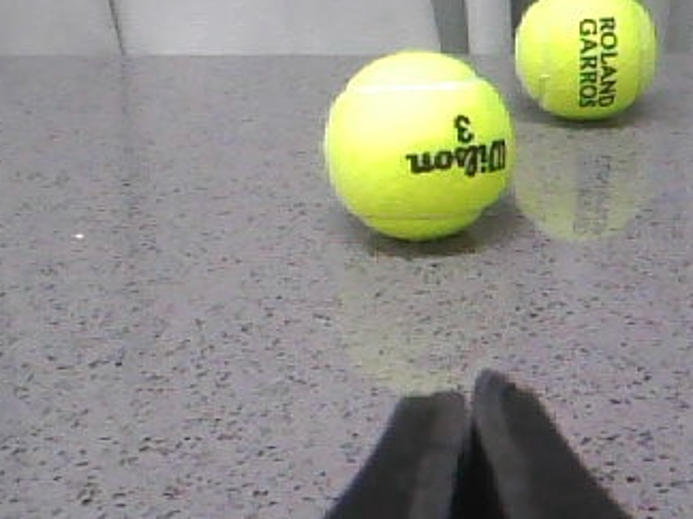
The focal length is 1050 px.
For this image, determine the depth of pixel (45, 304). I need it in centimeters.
Approximately 36.0 cm.
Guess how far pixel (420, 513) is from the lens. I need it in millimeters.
Approximately 90 mm.
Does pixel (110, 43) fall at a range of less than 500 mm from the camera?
No.
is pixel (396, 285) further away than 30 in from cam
No.
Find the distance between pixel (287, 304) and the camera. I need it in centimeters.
Approximately 34.7 cm.
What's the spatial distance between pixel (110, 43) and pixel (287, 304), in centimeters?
Approximately 37.4 cm.
